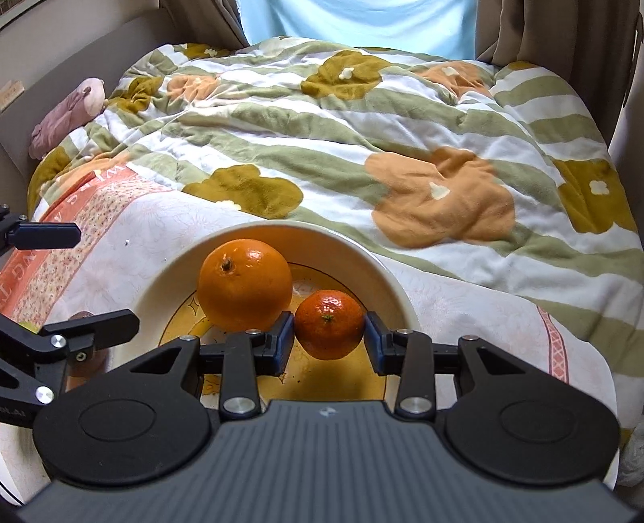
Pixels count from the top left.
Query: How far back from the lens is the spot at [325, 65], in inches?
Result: Approximately 30.4 in
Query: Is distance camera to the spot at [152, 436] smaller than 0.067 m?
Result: Yes
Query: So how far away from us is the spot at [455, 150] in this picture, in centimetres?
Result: Approximately 52.4 cm
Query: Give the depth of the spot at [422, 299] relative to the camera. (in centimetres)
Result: Approximately 19.9 cm
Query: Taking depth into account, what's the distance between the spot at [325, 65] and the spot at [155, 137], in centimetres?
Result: Approximately 57.3 cm
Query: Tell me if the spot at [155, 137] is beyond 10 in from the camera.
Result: Yes
